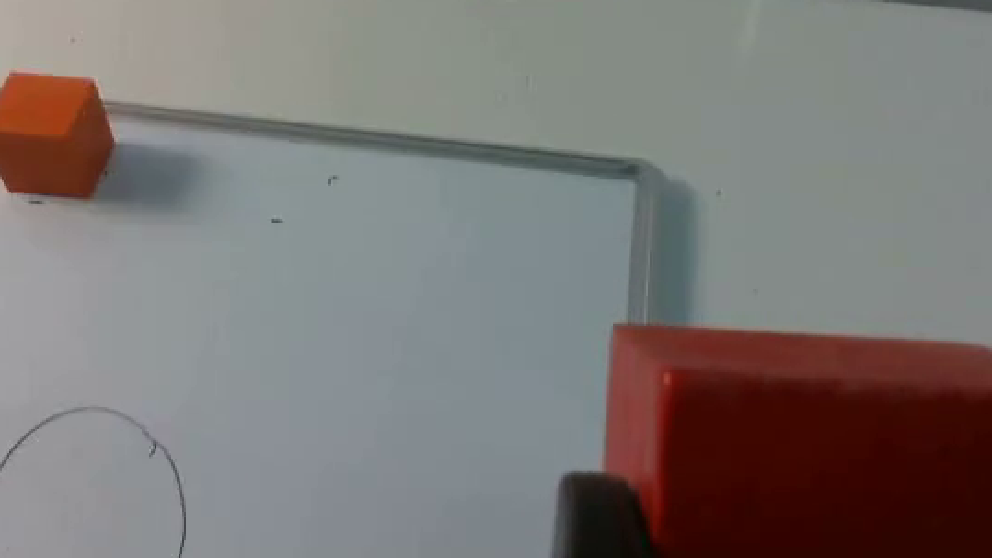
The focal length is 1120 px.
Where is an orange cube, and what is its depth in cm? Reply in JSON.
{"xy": [46, 137], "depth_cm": 60.8}
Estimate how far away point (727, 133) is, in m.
0.683
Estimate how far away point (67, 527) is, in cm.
52.2
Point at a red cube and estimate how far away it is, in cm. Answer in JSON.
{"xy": [823, 465], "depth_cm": 10.5}
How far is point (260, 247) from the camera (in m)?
0.624
